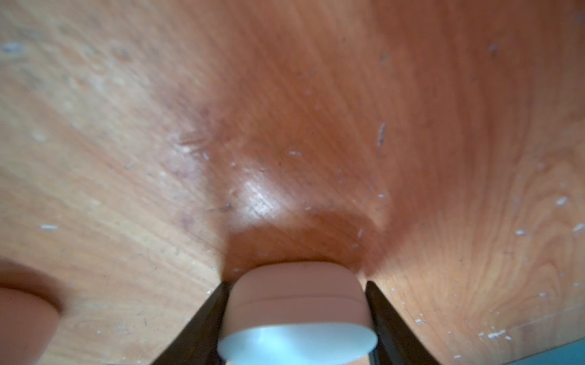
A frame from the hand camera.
Q: How far are you from the pale blue-green headset case located at (297, 303)? Measure from the fingertips. In cm, please. A rough figure will do.
A: 3 cm.
